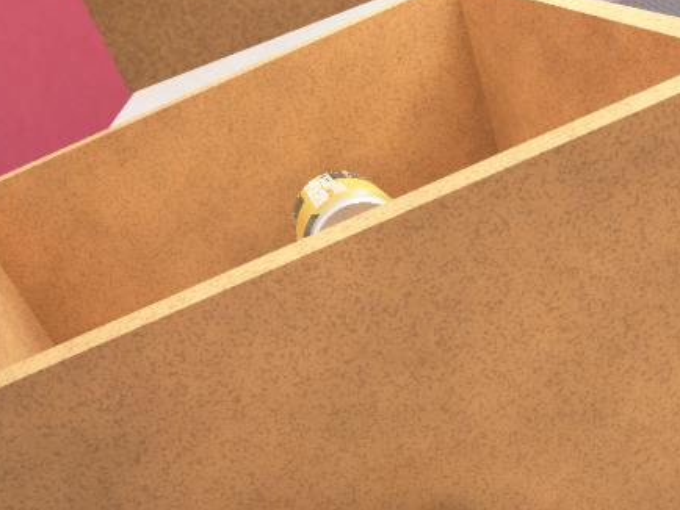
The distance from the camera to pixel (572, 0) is three hundred ninety-five millimetres.
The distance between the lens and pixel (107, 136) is five hundred twelve millimetres.
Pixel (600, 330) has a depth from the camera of three hundred seven millimetres.
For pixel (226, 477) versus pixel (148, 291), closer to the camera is pixel (226, 477).
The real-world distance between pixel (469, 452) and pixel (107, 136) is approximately three hundred thirty-three millimetres.
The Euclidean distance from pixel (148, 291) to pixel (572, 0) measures three hundred fifty-three millimetres.
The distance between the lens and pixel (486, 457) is three hundred twenty-three millimetres.
